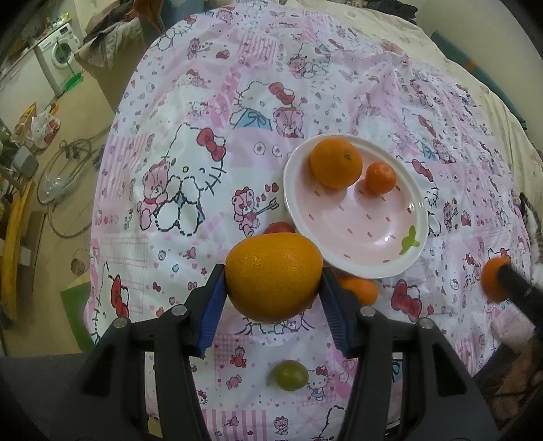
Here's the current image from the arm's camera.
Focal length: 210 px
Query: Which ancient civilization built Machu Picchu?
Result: The Inca
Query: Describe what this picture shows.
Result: A black gripper holds a round orange fruit above a patterned cloth, with a plate and several other fruits nearby.
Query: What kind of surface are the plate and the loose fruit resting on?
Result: They are on a table covered with a pale cloth that has a pink and red floral pattern.
Query: The point at x=187, y=63 from the cloth located at x=190, y=112, distance in centimetres?
Result: 15.6
Query: Is distance camera to the point at x=187, y=63 smaller than 61 centimeters? (yes/no)
Result: Yes.
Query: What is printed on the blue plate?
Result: The plate is white or pale pink, not blue.
Query: Checking: how far is the cloth located at x=190, y=112 from my camera right now in centimetres?
Result: 23.5
